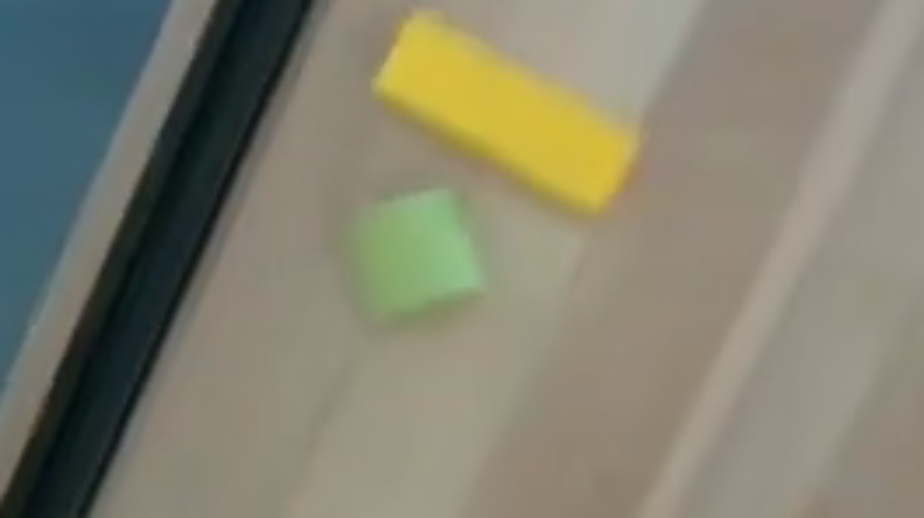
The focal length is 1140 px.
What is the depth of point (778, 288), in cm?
32.4
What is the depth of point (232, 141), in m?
0.32
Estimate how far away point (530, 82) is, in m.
0.31
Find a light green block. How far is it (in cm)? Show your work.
Pixel: (421, 257)
Edges: (395, 196), (428, 314)
Size in the image = √((428 − 395)² + (314 − 196)²) = 123 px
Physical size ≈ 3.4 cm
Distance from the camera = focal length × physical size ÷ size in the image = 1140 × 3.4 ÷ 123 = 31.5 cm
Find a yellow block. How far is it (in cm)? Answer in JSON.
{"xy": [509, 110], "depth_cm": 31.3}
